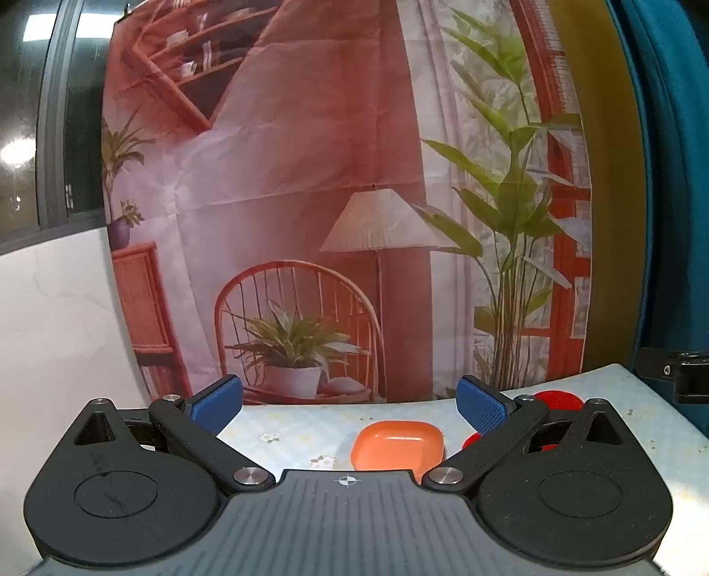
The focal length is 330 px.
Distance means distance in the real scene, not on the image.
The vector from the spot at (610, 184) to the spot at (321, 134) has a length of sixty-nine centimetres.
The distance between the lens and the spot at (597, 327) is sixty-five centimetres.
Measured from the camera, the spot at (317, 368) is seventy-seven centimetres away.
In this image, the depth of the spot at (610, 184) is roughly fifty-seven centimetres.
Out of the spot at (380, 23) and the spot at (596, 301), the one further from the camera is the spot at (596, 301).
